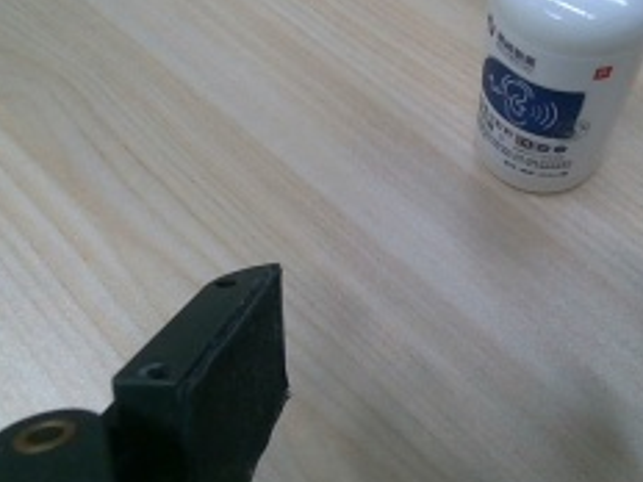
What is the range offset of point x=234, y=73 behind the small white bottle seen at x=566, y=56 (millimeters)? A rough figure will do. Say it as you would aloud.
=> Sixty-five millimetres.
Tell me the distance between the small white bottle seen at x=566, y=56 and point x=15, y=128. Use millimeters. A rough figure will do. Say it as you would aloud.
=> One hundred thirty-two millimetres.
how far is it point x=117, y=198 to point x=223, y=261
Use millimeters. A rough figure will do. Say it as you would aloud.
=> Thirty-one millimetres.
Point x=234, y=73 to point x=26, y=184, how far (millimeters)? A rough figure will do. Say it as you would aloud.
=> Fifty-five millimetres.
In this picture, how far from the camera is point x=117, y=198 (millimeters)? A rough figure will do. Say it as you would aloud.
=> One hundred forty-nine millimetres.
